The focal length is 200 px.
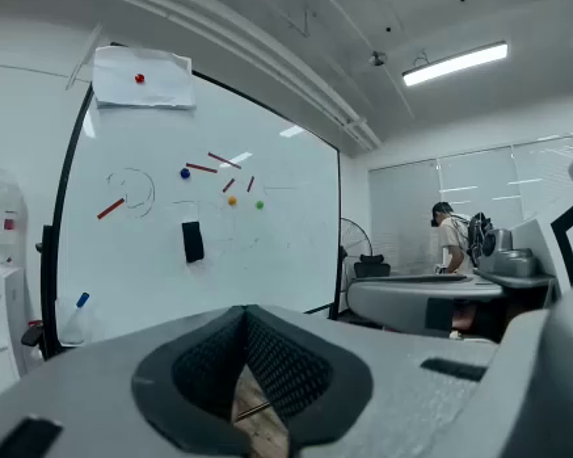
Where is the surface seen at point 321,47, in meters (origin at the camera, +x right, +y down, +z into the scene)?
(0.498, -1.959, 1.717)

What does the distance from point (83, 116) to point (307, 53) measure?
2.372 m

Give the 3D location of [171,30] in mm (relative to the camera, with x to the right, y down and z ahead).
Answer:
(-835, -1603, 953)

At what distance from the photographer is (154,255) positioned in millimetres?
448

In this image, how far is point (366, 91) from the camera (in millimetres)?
2373

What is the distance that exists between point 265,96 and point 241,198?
1.829m

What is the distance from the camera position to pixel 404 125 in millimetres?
2856

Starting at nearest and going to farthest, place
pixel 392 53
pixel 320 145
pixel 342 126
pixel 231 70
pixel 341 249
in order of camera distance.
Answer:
pixel 320 145 → pixel 341 249 → pixel 231 70 → pixel 392 53 → pixel 342 126

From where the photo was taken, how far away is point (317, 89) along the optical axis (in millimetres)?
1869

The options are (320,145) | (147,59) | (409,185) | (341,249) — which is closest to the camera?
(147,59)

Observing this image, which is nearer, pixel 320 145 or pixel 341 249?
pixel 320 145

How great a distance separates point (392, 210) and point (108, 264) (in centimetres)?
349.5

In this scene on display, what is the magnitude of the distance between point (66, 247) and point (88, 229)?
0.072m

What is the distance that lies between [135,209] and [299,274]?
0.687 meters

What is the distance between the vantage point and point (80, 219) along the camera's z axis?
30.9 cm

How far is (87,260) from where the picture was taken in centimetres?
32.3

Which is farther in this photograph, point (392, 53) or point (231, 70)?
point (392, 53)

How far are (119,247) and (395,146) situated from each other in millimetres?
3707

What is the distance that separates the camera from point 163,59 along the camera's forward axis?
414 millimetres

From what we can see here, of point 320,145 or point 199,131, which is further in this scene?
point 320,145

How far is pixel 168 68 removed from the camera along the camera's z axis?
433 millimetres

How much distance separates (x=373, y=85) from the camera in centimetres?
224.7

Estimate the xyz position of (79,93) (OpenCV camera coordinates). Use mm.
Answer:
(-532, -360, 270)
